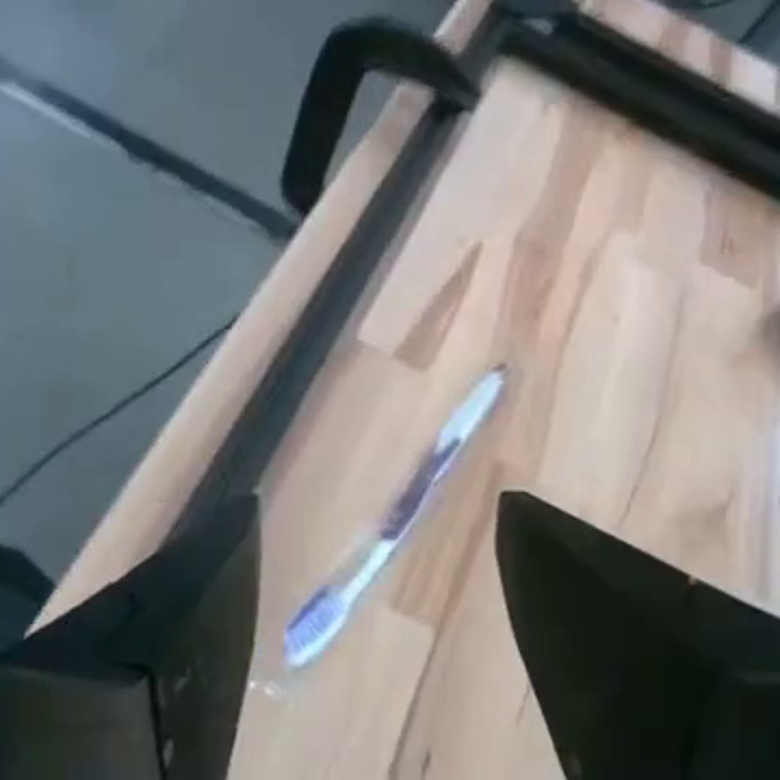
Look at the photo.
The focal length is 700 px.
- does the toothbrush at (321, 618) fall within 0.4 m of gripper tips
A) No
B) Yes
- B) Yes
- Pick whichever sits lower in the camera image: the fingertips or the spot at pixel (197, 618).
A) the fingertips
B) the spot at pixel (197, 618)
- B) the spot at pixel (197, 618)
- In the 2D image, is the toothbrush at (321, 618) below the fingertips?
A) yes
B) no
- A) yes
